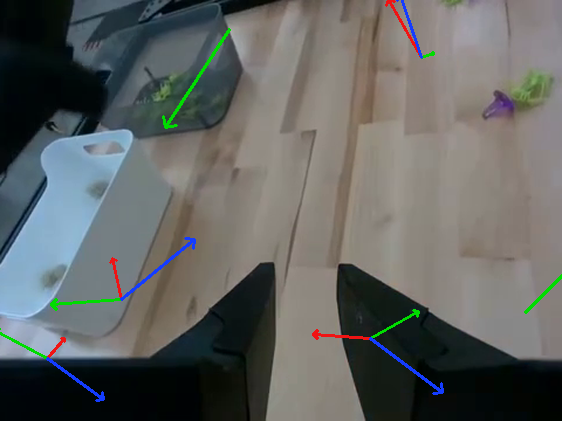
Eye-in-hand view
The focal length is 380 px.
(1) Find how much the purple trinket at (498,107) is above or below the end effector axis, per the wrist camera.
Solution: up 3.2 cm
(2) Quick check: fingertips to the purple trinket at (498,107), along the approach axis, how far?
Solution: 24.1 cm
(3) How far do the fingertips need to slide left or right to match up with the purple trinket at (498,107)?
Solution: right 18.3 cm
